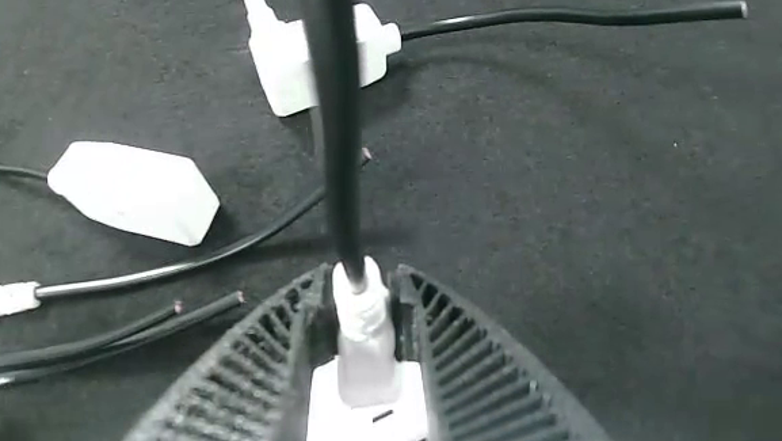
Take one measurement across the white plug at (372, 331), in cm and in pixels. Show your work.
True size ≈ 1.1 cm
Edges: (339, 333), (393, 330)
Apparent size = √((393 − 339)² + (333 − 330)²) = 54 px
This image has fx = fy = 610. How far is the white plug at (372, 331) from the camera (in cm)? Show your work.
Distance from the camera = focal length × true size / apparent size = 610 × 1.1 / 54 = 12.4 cm
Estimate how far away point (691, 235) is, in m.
0.21
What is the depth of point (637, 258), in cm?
20.5
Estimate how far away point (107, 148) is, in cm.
20.6
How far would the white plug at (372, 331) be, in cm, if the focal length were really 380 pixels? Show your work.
Distance from the camera = focal length × true size / apparent size = 380 × 1.1 / 54 = 7.7 cm
